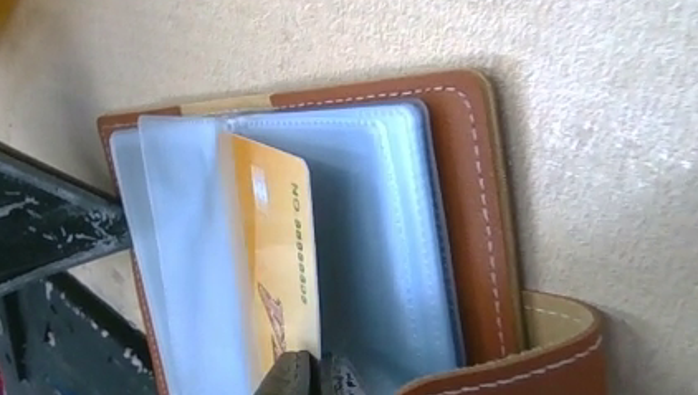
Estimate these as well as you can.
- What's the range from the camera to the point at (298, 245), in metres? Roughly is fine. Just the number.
= 0.14
- which of the point at (338, 19) and the point at (47, 377) does the camera see from farther away
= point at (47, 377)
- What is the Euclidean distance between the point at (338, 19) and the point at (632, 303), in metres? Roughly is fine. Just the number.
= 0.08
- Camera distance of the point at (543, 48), in metres? Roughly is fine. Just the number.
= 0.12
- Distance of the point at (632, 303) from camera < 0.2 m? Yes or no?
= yes
- Could you check which is nearer to the camera, the point at (320, 195) or the point at (148, 354)?
= point at (320, 195)
- Work out how far the point at (298, 245) is from the point at (47, 377). Report lengths in metres. Roughly is fine. Just the number.
= 0.27
